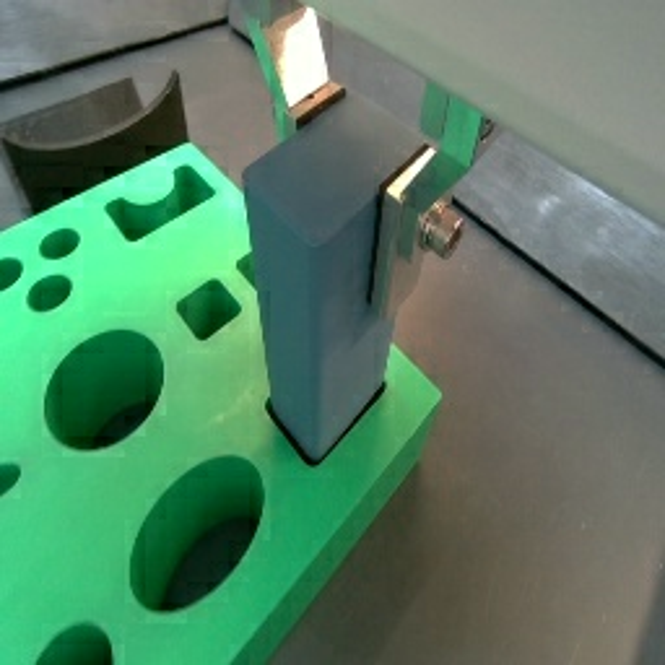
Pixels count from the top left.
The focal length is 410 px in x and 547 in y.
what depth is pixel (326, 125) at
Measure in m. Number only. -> 0.13
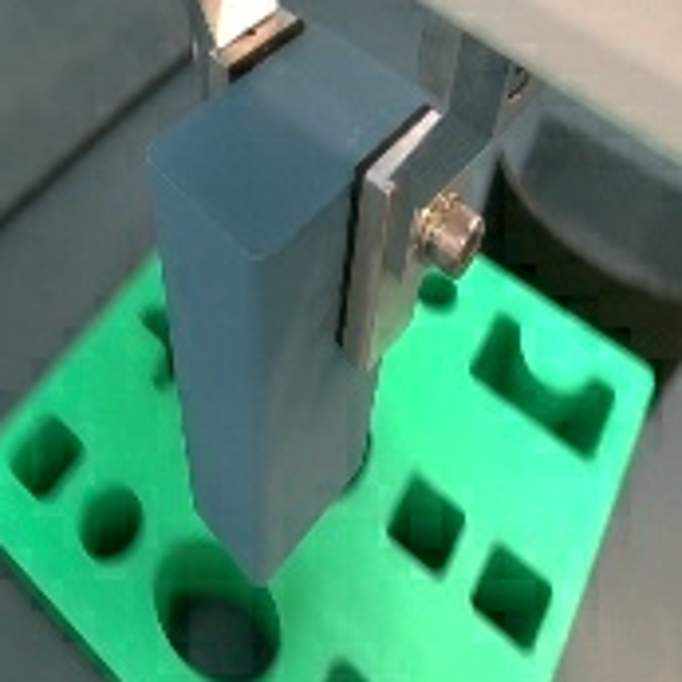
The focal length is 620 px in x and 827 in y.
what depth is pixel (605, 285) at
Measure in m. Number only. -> 0.34
